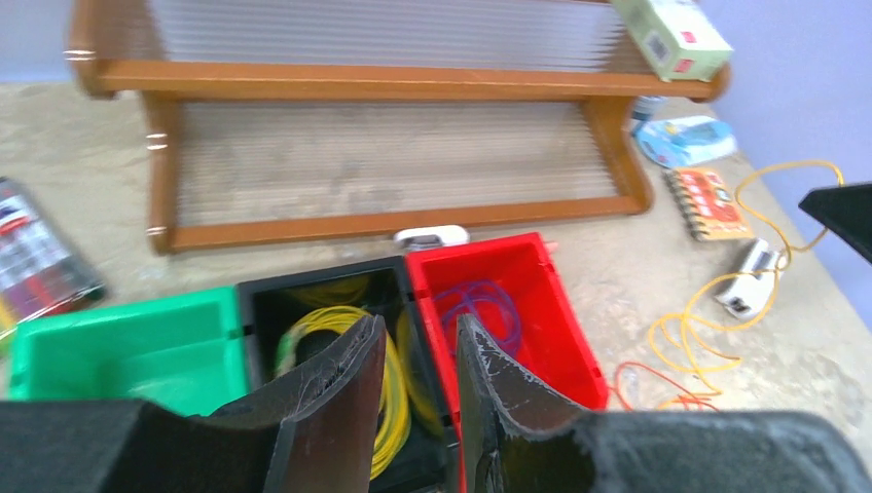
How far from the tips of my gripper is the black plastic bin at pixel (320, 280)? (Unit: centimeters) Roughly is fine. 19 cm
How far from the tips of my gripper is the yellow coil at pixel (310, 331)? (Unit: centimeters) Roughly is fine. 22 cm
